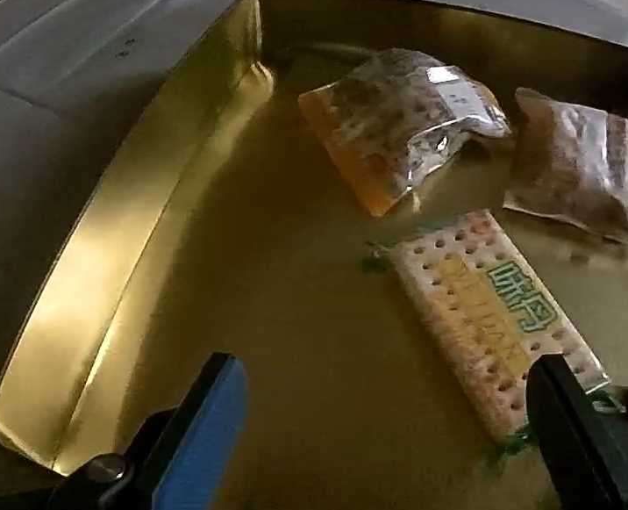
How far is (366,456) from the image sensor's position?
17.8cm

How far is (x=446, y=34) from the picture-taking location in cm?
28.6

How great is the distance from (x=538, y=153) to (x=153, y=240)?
183 mm

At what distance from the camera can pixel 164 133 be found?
229 millimetres

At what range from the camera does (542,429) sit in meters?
0.097

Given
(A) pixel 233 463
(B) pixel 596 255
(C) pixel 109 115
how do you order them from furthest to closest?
(C) pixel 109 115 → (B) pixel 596 255 → (A) pixel 233 463

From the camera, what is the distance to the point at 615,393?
0.184 m

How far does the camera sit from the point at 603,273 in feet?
0.713

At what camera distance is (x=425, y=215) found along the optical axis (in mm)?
244

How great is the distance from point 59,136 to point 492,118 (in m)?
0.236

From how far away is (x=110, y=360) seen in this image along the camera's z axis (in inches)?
7.74

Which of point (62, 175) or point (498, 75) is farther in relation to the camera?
point (498, 75)

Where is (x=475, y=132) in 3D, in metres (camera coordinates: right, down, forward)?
(0.080, -0.060, 0.255)

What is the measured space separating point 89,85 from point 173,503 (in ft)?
0.965

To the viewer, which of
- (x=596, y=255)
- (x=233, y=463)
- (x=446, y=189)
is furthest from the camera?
(x=446, y=189)

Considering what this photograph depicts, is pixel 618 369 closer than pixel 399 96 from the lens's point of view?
Yes

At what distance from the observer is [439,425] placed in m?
0.185

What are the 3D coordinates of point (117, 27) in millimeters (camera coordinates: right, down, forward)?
(-146, -159, 347)

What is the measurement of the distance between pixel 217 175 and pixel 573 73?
211 mm

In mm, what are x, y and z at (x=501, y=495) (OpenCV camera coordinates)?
(63, 85, 168)

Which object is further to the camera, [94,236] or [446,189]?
[446,189]

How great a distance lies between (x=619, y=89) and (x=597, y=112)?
5.1 centimetres

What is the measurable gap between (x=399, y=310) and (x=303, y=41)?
18.2cm
